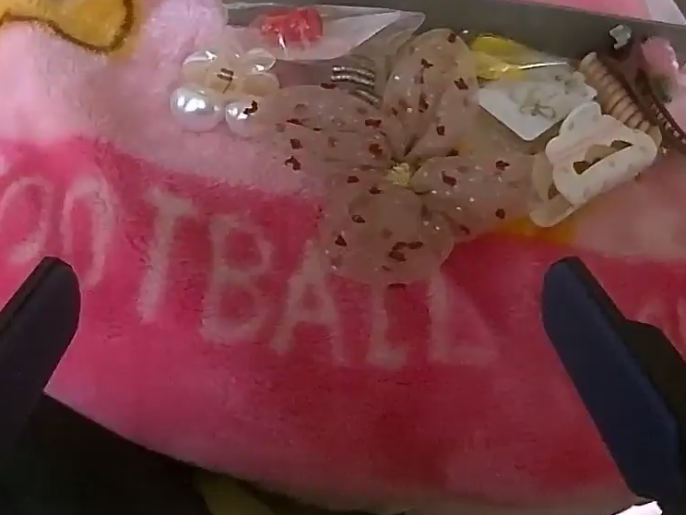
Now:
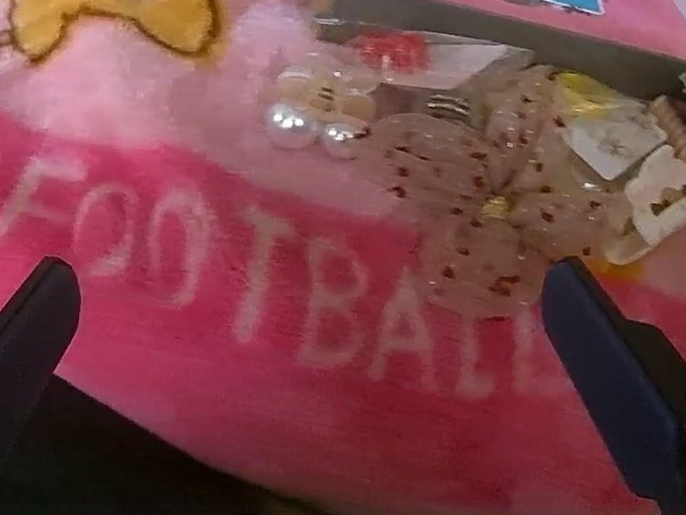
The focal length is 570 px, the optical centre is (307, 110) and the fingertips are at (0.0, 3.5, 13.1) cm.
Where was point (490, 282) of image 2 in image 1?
[388, 248]
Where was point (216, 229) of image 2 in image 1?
[120, 212]
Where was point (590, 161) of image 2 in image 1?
[509, 123]
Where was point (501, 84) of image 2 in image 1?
[393, 50]
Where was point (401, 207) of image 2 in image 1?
[306, 180]
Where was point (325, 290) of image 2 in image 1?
[229, 266]
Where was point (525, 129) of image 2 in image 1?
[425, 93]
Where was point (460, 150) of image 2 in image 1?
[355, 119]
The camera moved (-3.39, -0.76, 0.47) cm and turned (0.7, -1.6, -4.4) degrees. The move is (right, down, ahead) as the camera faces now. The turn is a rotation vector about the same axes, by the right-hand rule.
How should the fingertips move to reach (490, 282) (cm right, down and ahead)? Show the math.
Same point in image 1: (388, 248)
Lens distortion: too large to triangulate
Depth ≈ 18.3 cm
Right of the camera ≈ 6.3 cm
Down from the camera ≈ 5.9 cm
Offset = (right, down, depth) − fingertips = (6.3, 5.9, 18.3) − (0.0, 3.5, 13.1) = (6.3, 2.4, 5.2) cm
Would the fingertips close on that exact spot? no
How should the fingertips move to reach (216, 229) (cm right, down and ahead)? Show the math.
Same point in image 1: (120, 212)
Lens distortion: too large to triangulate
Depth ≈ 20.0 cm
Right of the camera ≈ -3.3 cm
Down from the camera ≈ 4.3 cm
Offset = (right, down, depth) − fingertips = (-3.3, 4.3, 20.0) − (0.0, 3.5, 13.1) = (-3.3, 0.8, 6.9) cm
Would the fingertips close on that exact spot? no
